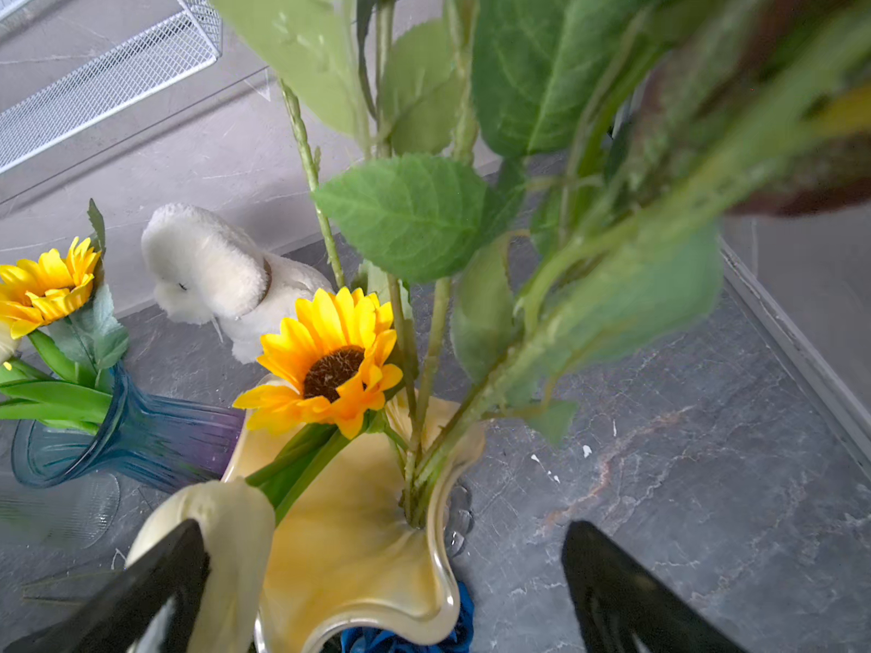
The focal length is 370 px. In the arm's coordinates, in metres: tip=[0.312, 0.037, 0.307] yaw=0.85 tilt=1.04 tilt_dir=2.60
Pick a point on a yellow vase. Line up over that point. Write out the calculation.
Yellow vase: at (321, 597)
Spot straight below the gripper: (445, 547)
Offset right in the image ≈ -0.060 m
Offset up in the image ≈ -0.018 m
Image right, in the arm's axes = (cos(yaw), sin(yaw)) = (cos(0.85), sin(0.85)) = (0.660, 0.751)
Image up, in the arm's axes = (-sin(yaw), cos(yaw)) = (-0.751, 0.660)
Move = offset right × image right + offset up × image up = -0.060 × (0.660, 0.751) + (-0.018) × (-0.751, 0.660) = (-0.026, -0.057) m
Target = tip + move = (0.312, 0.037) + (-0.026, -0.057) = (0.286, -0.020) m
Distance to move = √((-0.026)² + (-0.057)²) = 0.063 m
Lined up before moving (within 0.02 m)? 0.063 ≥ 0.02, so no
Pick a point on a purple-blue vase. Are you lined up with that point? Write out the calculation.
Purple-blue vase: at (161, 441)
Spot straight below the gripper: (445, 547)
Offset right in the image ≈ -0.251 m
Offset up in the image ≈ 0.078 m
Image right, in the arm's axes = (cos(yaw), sin(yaw)) = (cos(0.85), sin(0.85)) = (0.660, 0.751)
Image up, in the arm's axes = (-sin(yaw), cos(yaw)) = (-0.751, 0.660)
Move = offset right × image right + offset up × image up = -0.251 × (0.660, 0.751) + 0.078 × (-0.751, 0.660) = (-0.224, -0.137) m
Target = tip + move = (0.312, 0.037) + (-0.224, -0.137) = (0.088, -0.100) m
Distance to move = √((-0.224)² + (-0.137)²) = 0.263 m
Lined up (within 0.02 m)? 0.263 ≥ 0.02, so no
